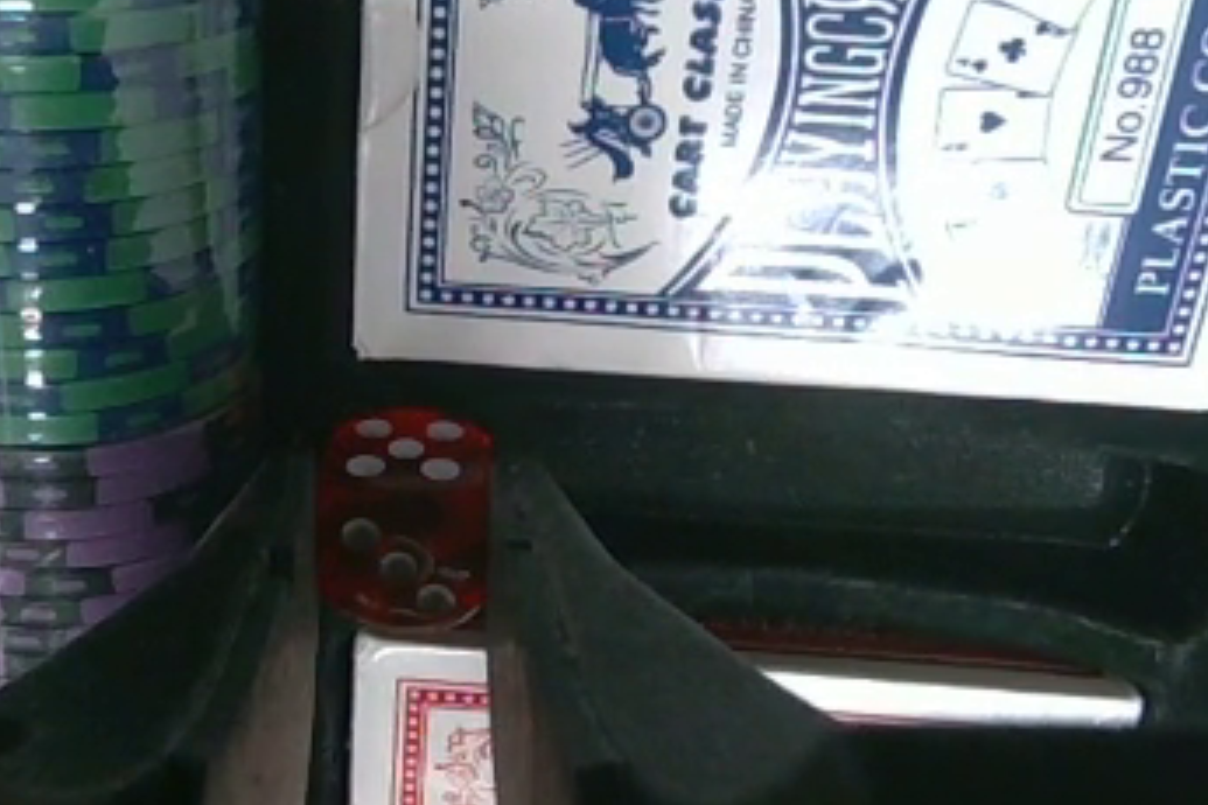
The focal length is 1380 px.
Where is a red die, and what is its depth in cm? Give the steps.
Location: (404, 481)
Opposite edges: (406, 411), (406, 628)
Span in pixels = 628 - 411 = 217 px
Physical span ≈ 2.3 cm
Distance from the camera = focal length * physical span / span in pixels = 1380 * 2.3 / 217 = 14.6 cm
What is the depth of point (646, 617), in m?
0.096
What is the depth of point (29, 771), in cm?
6.8
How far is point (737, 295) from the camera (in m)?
0.139
